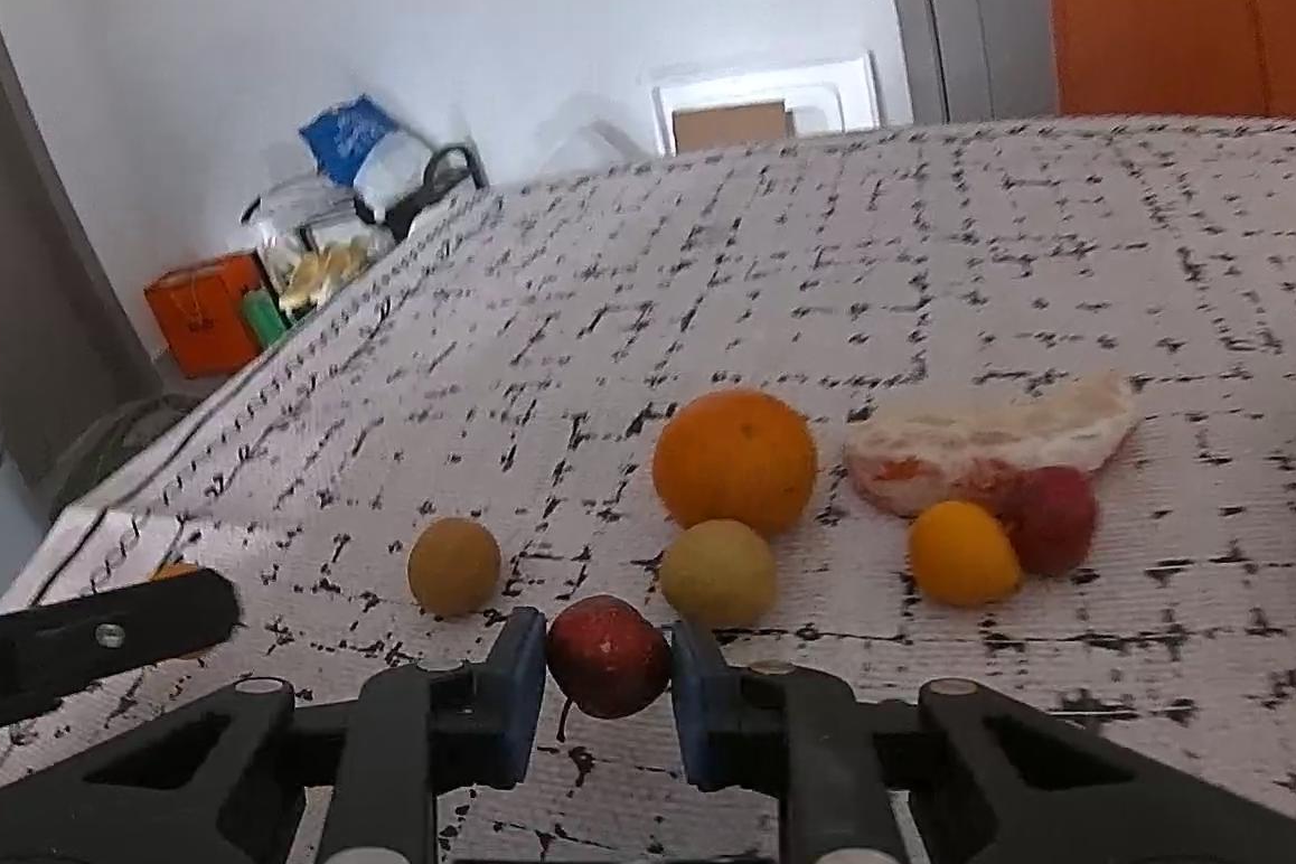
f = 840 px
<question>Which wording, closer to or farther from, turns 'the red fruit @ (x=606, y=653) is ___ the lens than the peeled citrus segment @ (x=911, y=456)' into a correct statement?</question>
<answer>closer to</answer>
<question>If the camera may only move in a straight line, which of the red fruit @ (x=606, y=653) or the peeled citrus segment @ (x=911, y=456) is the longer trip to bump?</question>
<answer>the peeled citrus segment</answer>
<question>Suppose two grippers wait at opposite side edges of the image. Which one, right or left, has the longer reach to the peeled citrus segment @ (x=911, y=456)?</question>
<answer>left</answer>
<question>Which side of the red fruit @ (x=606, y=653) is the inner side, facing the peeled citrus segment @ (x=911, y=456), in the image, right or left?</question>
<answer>right</answer>
